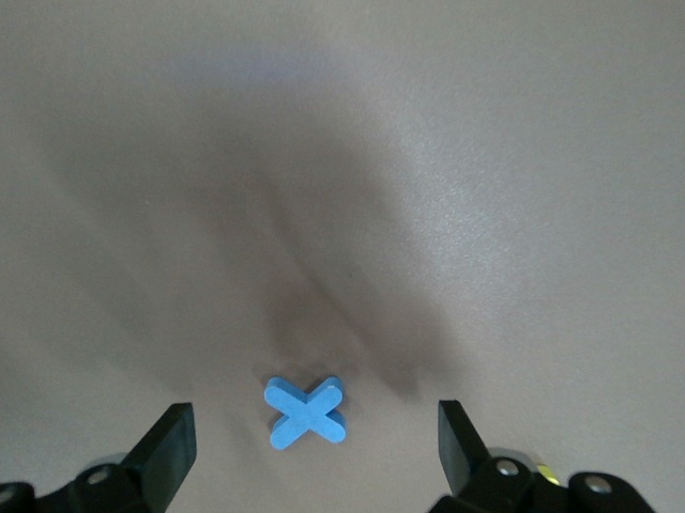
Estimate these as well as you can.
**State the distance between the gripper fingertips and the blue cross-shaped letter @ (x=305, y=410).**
The gap is 0.7 cm.

